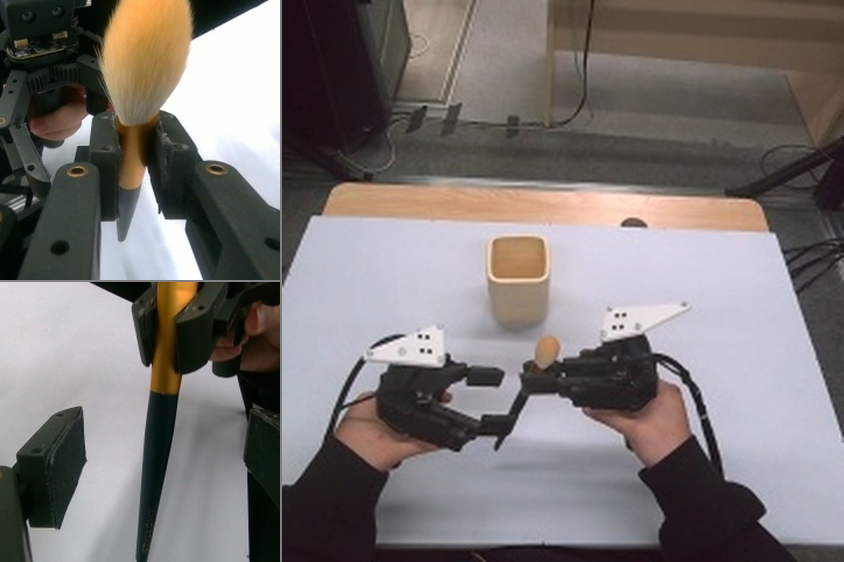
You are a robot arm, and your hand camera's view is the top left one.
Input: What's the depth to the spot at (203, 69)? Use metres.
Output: 0.404 metres
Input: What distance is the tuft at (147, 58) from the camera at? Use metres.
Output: 0.072 metres
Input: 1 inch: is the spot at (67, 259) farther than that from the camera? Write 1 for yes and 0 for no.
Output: 1
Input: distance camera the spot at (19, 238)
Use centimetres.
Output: 6.0 centimetres
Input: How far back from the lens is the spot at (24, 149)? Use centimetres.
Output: 11.7 centimetres
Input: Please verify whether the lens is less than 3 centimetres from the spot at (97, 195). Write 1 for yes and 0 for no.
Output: 0
